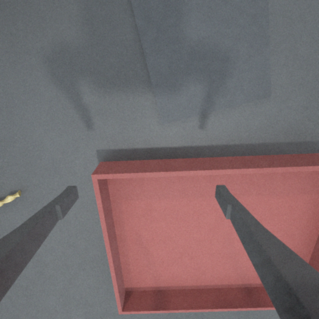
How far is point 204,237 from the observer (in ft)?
0.814

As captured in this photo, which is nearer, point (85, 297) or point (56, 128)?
point (56, 128)

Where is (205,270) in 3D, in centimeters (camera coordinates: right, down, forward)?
(6.6, 15.7, 27.1)

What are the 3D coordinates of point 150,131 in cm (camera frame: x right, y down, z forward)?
(-0.9, -2.8, 19.7)

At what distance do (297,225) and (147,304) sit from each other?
0.227 meters

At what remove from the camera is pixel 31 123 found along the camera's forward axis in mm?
194

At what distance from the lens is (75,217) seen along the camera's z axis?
0.239 meters

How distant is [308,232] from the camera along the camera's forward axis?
0.804 ft

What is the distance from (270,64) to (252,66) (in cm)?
1.6

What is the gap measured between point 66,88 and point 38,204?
14.3cm

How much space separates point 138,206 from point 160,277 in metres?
0.126

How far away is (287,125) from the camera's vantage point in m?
0.195

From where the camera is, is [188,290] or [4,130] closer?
[4,130]

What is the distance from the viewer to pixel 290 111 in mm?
190

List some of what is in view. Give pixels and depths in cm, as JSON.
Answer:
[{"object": "tray", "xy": [191, 232], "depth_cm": 24.5}]

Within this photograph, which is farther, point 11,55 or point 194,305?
point 194,305

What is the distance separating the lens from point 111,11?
159 millimetres

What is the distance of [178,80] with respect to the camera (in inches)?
6.92
